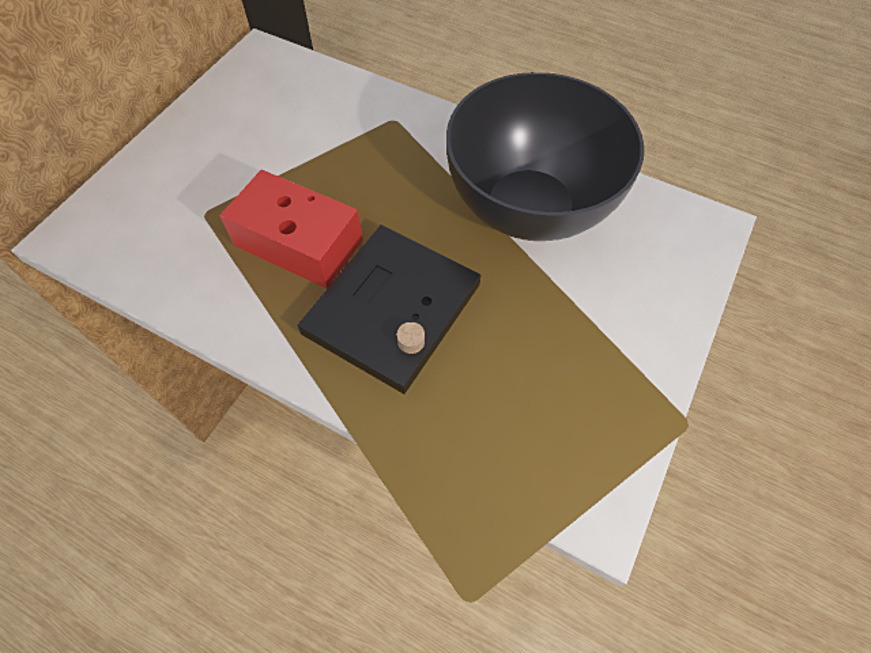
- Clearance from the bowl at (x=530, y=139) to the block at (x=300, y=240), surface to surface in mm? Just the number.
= 123
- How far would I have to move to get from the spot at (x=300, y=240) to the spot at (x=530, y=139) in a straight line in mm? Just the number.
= 355
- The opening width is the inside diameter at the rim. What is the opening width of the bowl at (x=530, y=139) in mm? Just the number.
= 229
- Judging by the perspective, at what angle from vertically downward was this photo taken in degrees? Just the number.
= 29
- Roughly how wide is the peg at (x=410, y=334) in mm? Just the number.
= 31
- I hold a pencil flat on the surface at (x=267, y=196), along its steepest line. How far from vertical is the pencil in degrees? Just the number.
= 90
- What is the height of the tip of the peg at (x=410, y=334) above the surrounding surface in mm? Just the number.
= 18
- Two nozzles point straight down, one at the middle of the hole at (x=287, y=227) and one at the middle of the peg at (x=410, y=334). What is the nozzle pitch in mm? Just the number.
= 204
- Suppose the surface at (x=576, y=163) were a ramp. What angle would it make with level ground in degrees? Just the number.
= 47
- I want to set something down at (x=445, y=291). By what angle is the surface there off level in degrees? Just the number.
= 0
